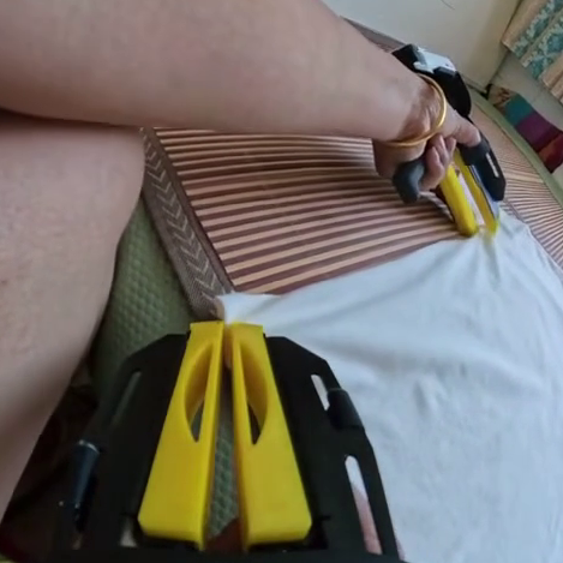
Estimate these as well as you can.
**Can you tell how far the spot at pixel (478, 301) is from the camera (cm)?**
35.9 cm

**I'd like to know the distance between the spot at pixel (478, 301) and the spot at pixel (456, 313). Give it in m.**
0.057 m

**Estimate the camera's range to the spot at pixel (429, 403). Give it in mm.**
251 mm

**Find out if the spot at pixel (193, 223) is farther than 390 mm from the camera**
no

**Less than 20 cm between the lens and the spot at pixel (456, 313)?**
no

